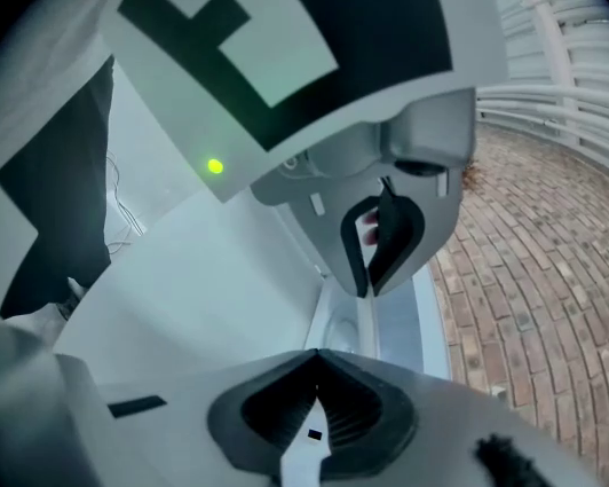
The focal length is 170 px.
Along the camera's viewing axis, the spot at (198, 234) is 242mm out.
The distance separating the spot at (198, 234) and the spot at (355, 186) is roughly 240mm.
From the spot at (171, 300) to the spot at (229, 245) it is 125mm.
The spot at (191, 232) and the spot at (198, 346) are 160mm apart.
In camera coordinates, the spot at (250, 313) has a depth of 270mm.
Of the spot at (198, 346) and the spot at (191, 232), the one sitting further away is the spot at (191, 232).
From the viewpoint of this photo, the spot at (355, 186) is 90mm away.
